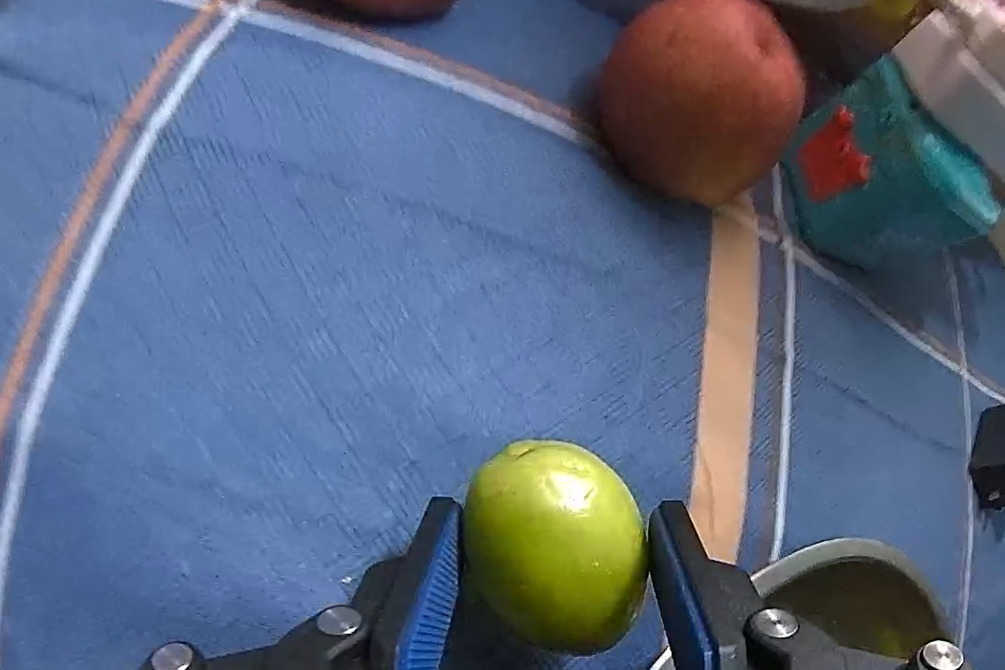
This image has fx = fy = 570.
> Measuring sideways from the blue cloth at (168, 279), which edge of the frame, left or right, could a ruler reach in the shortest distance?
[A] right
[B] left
B
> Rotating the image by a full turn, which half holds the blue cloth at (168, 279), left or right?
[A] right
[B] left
B
